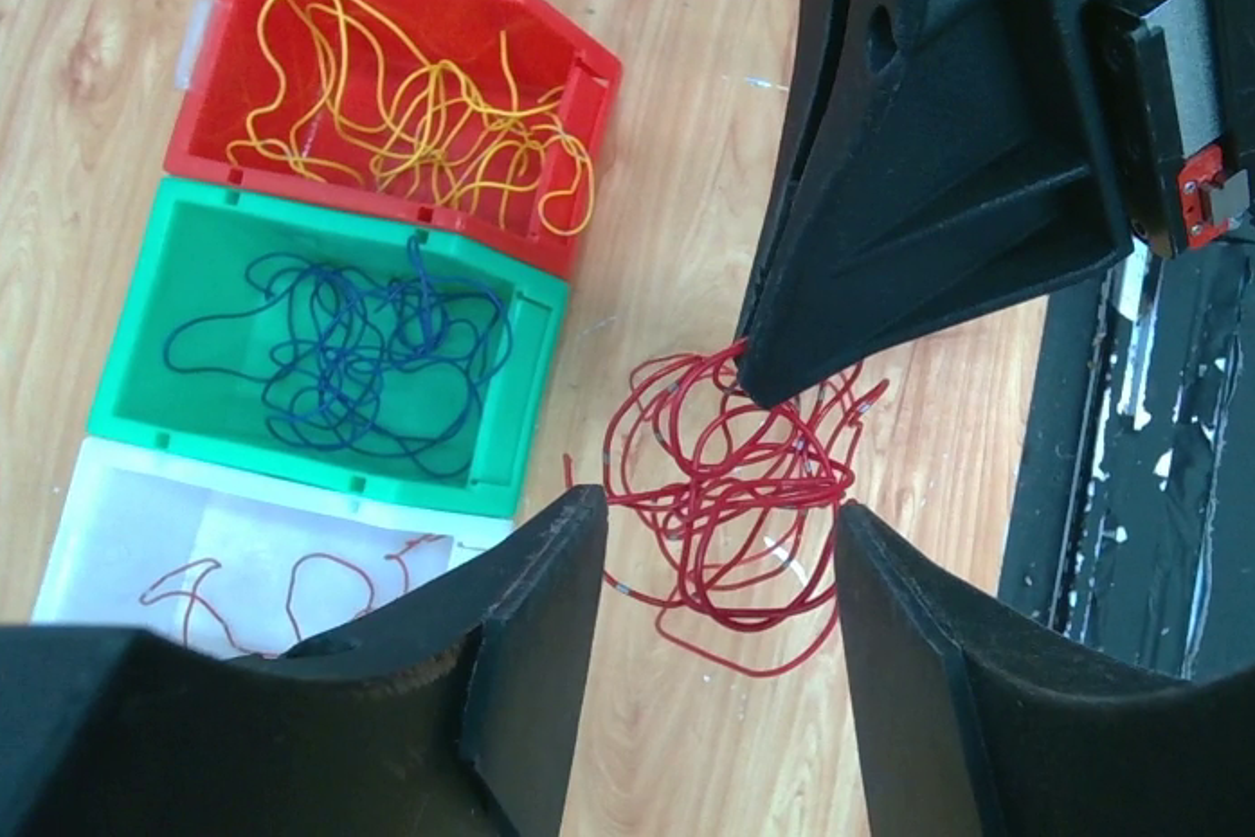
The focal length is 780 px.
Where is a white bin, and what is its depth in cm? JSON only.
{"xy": [99, 513], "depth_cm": 33.9}
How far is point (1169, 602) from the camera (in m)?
0.403
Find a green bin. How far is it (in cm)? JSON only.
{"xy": [323, 468], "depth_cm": 33.3}
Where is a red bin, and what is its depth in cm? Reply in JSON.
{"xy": [541, 243], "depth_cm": 37.5}
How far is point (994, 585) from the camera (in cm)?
40.6
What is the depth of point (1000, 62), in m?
0.127
